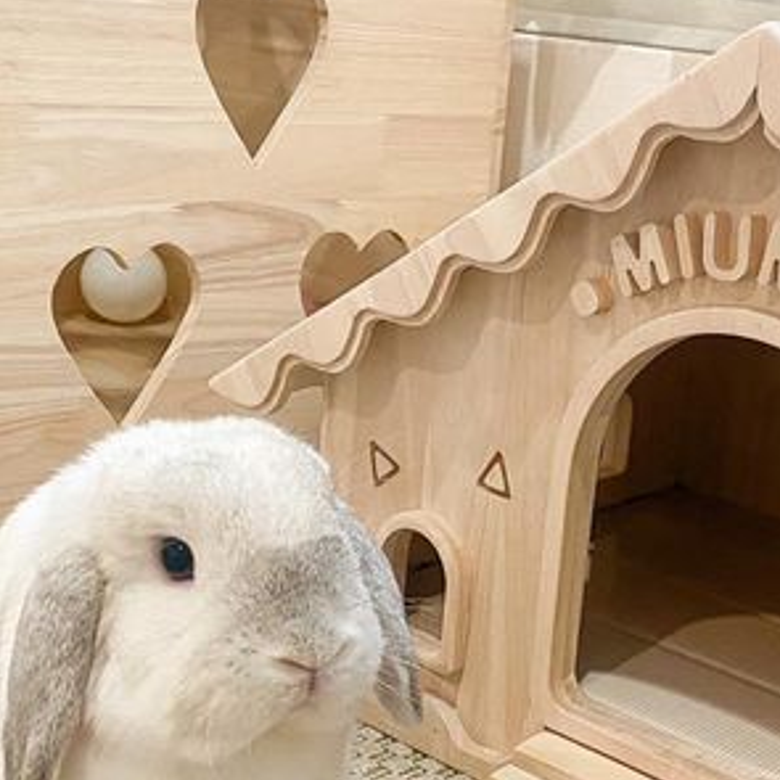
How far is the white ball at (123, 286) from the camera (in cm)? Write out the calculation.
Endpoints: (79, 286), (168, 286)
Real size: about 8.8 cm
Apparent size = 168 - 79 = 89 px
Focal length: about 1590 px
Depth = focal length * real size / apparent size = 1590 * 8.8 / 89 = 157.2 cm
